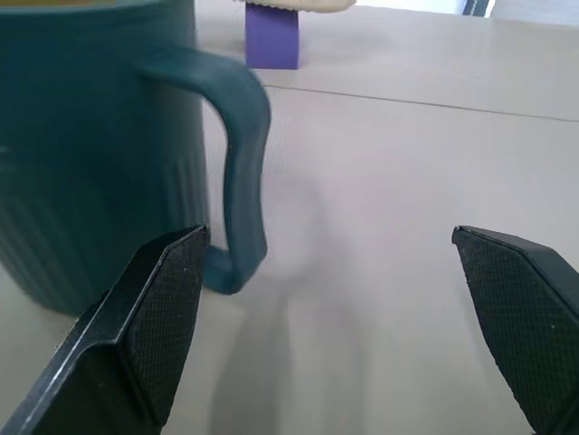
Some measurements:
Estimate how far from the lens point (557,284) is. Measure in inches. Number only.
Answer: 2.6
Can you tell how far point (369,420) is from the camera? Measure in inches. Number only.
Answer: 4.0
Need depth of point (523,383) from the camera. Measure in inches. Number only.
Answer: 2.8
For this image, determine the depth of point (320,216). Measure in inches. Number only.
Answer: 6.6
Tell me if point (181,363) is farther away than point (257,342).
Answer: No
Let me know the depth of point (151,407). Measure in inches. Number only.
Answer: 2.5
